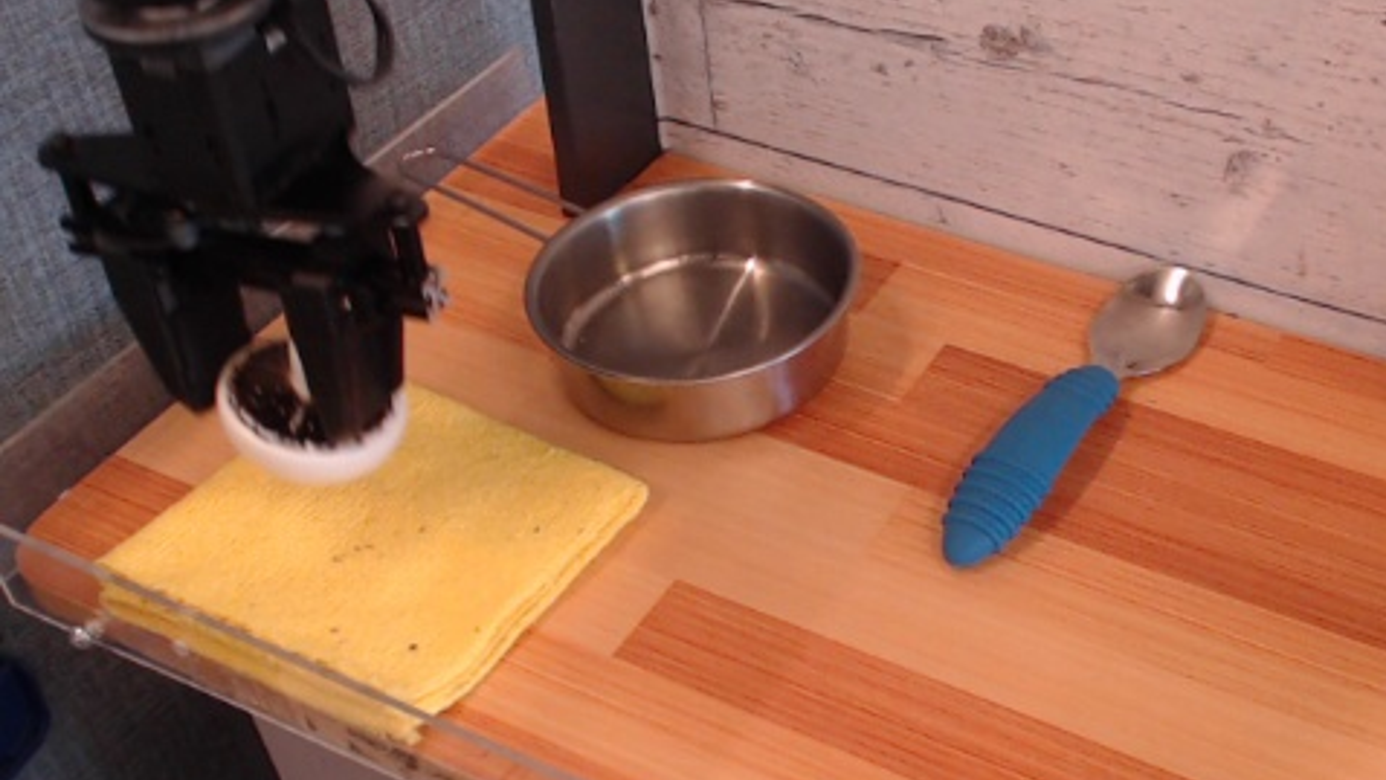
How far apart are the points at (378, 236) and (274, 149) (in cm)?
3.0
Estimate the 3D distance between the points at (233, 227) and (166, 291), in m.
0.023
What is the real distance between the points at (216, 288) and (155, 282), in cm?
2.3
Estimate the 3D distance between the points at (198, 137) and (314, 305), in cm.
4.4
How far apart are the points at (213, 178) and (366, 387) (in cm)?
6.6
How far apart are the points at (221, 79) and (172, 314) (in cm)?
7.6
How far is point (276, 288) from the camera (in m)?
0.428
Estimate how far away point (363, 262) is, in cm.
41.8
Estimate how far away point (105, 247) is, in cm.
42.4
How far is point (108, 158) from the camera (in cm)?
42.3
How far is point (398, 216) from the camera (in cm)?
40.3
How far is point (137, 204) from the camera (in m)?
0.427
